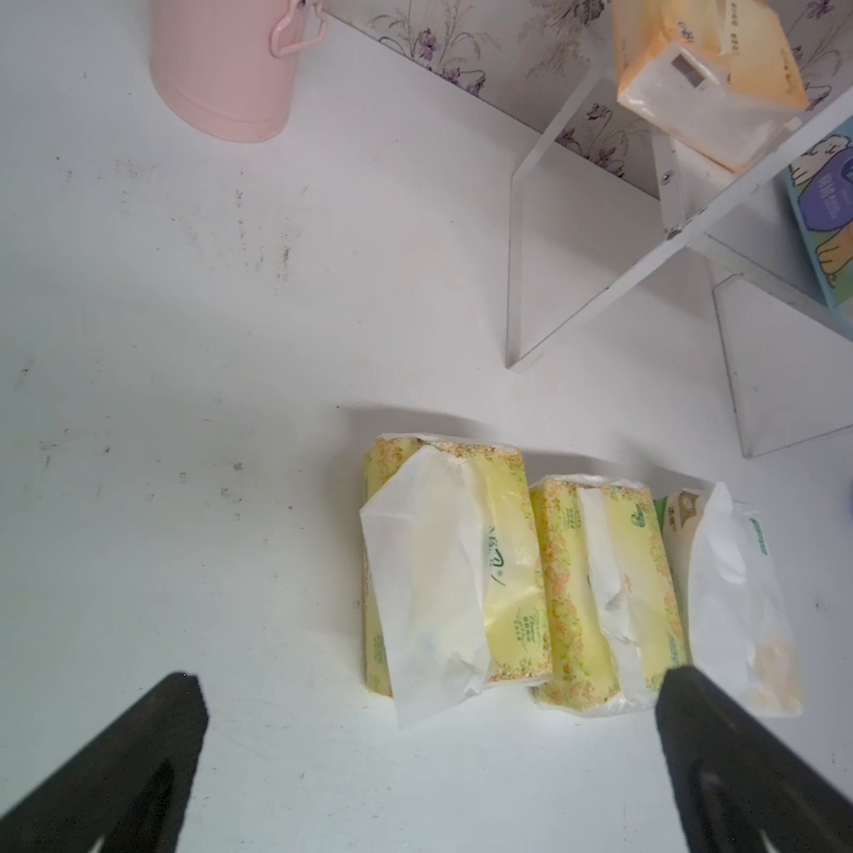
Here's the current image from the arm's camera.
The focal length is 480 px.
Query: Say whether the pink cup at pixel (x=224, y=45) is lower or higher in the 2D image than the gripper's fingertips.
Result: Higher.
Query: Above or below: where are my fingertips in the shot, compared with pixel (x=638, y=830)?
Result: Above.
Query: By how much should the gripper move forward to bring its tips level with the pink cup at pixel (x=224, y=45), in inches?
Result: 11.1 in.
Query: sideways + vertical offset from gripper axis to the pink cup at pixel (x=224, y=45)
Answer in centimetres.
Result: Left 12.4 cm and up 14.5 cm.
